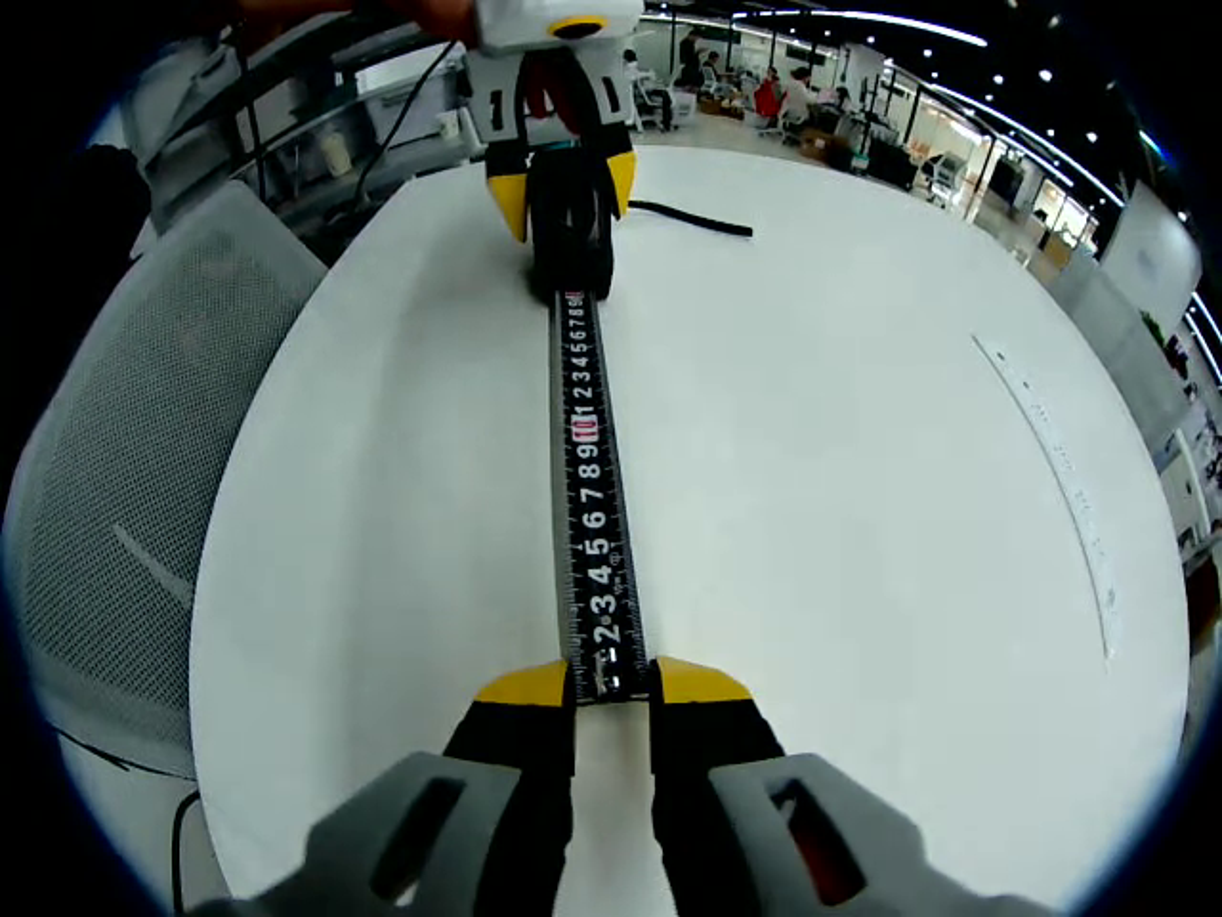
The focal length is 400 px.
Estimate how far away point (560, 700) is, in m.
0.08
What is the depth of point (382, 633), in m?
0.13
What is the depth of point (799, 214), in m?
0.32
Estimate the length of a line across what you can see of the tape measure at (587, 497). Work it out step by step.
Actual span ≈ 2.4 cm
Endpoints: (557, 502), (622, 492)
Span in the image = √((622 − 557)² + (502 − 492)²) = 66 px
